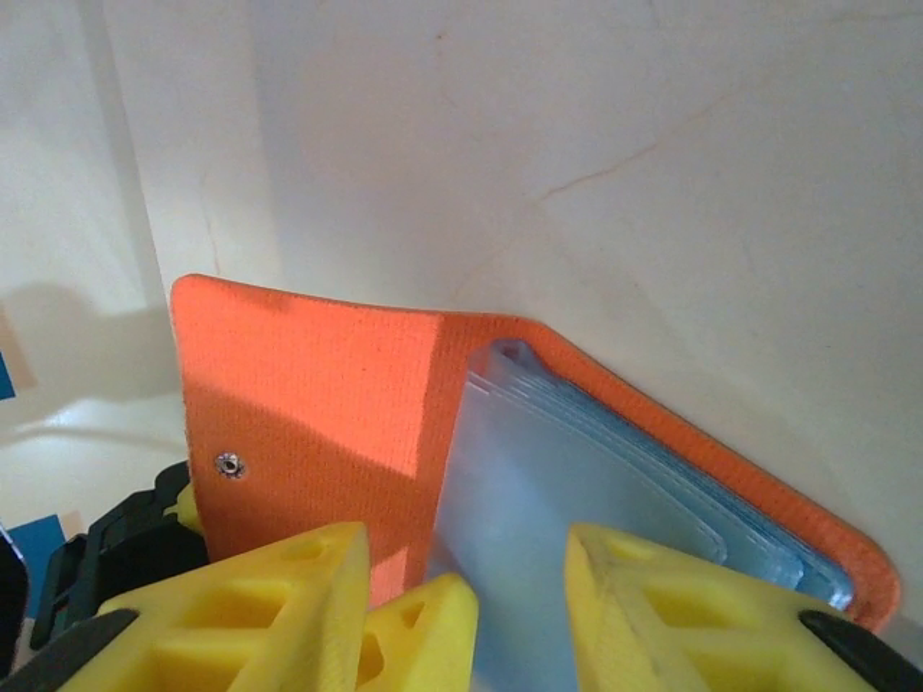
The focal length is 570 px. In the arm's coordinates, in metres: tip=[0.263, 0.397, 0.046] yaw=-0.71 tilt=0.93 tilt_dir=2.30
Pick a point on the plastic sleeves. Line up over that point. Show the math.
Plastic sleeves: at (576, 475)
Going straight down, the gripper lands at: (565, 498)
Offset right in the picture ≈ 0.001 m
Offset up in the picture ≈ 0.005 m
Picture right, in the arm's axes = (cos(yaw), sin(yaw)) = (cos(-0.71), sin(-0.71)) = (0.758, -0.652)
Picture up, in the arm's axes = (-sin(yaw), cos(yaw)) = (0.652, 0.758)
Move = offset right × picture right + offset up × picture up = 0.001 × (0.758, -0.652) + 0.005 × (0.652, 0.758) = (0.004, 0.003) m
Goal = tip + move = (0.263, 0.397) + (0.004, 0.003) = (0.267, 0.400) m
Length of the move = √(0.004² + 0.003²) = 0.005 m
Lined up to begin with (within 0.02 m)? 0.005 < 0.02, so yes
